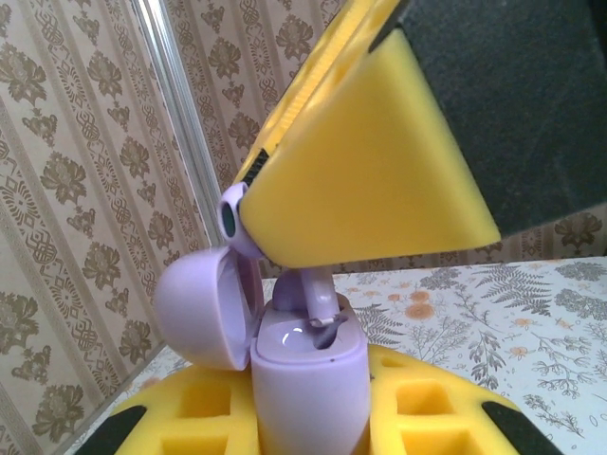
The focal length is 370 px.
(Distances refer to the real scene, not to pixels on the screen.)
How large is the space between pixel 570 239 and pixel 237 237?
726 millimetres

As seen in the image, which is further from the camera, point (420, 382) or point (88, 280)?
point (88, 280)

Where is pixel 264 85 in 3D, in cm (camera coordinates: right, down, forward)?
(-7.9, -26.4, 68.2)

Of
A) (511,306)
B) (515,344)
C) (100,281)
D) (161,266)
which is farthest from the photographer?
(161,266)

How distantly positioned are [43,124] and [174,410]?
562mm

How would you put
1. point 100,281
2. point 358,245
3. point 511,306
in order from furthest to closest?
point 100,281 → point 511,306 → point 358,245

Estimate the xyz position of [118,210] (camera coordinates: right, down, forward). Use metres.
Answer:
(-0.301, -0.027, 0.586)

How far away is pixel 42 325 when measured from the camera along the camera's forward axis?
45.7 centimetres

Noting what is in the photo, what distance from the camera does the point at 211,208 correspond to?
0.790 meters

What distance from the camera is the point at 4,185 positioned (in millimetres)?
433

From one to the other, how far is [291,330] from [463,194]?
36 mm

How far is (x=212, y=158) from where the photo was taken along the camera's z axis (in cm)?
77.1

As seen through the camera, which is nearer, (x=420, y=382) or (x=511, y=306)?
(x=420, y=382)

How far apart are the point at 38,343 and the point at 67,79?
364mm

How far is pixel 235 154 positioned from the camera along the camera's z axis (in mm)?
753

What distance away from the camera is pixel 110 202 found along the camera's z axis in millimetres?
574

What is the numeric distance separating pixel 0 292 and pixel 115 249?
0.548ft

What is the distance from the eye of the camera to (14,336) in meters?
0.427

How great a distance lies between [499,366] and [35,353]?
0.546m

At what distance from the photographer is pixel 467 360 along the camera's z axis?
1.396 ft

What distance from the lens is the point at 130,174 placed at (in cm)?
61.6

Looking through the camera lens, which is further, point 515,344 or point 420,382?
point 515,344

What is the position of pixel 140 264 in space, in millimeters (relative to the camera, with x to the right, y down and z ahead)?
(-279, 62, 619)
